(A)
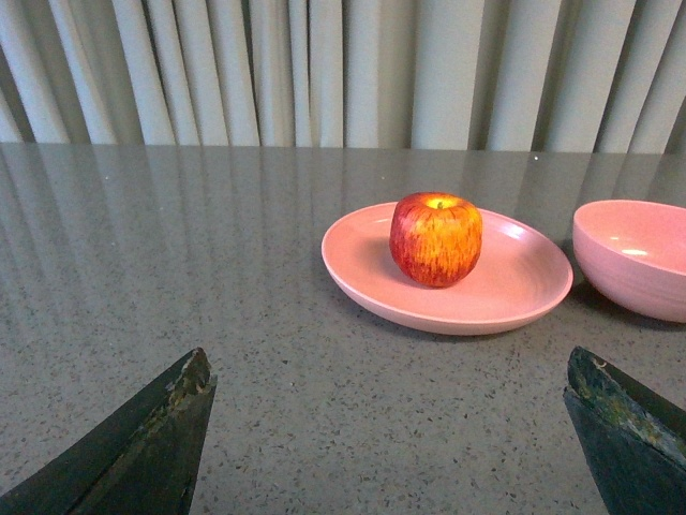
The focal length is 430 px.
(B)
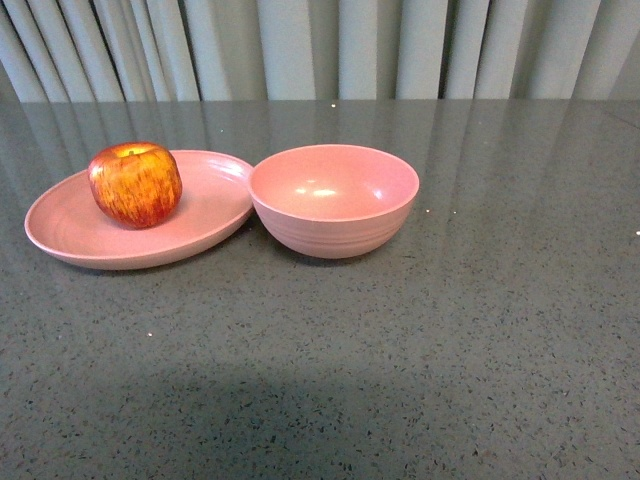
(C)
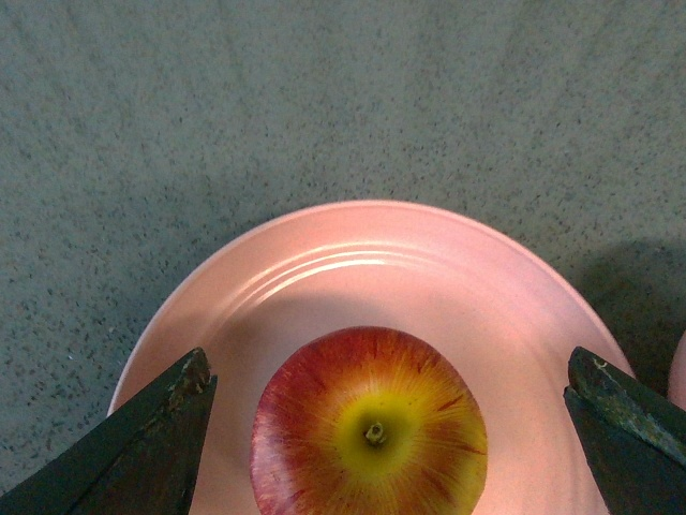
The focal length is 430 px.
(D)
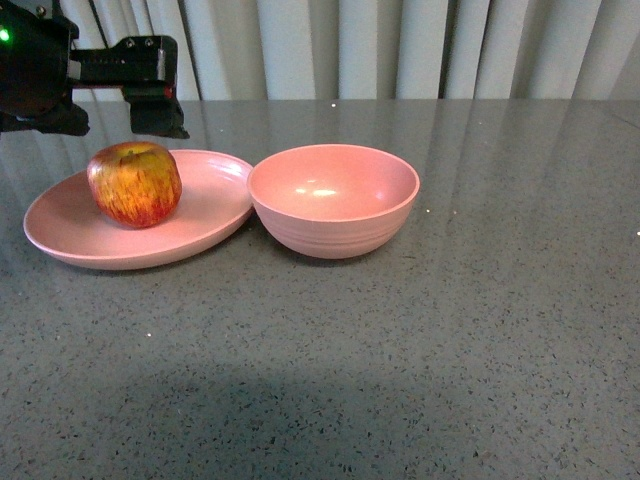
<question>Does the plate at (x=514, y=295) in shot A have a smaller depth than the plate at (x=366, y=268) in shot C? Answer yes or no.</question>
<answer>no</answer>
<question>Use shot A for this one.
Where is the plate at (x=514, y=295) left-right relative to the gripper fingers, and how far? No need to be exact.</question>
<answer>right by 0.12 m</answer>
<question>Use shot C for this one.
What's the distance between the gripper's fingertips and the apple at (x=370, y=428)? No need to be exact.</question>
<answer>0.03 m</answer>
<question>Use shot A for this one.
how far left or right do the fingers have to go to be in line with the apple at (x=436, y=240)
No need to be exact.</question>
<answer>right by 0.06 m</answer>
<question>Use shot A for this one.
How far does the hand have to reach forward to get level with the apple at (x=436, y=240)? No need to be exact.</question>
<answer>0.19 m</answer>
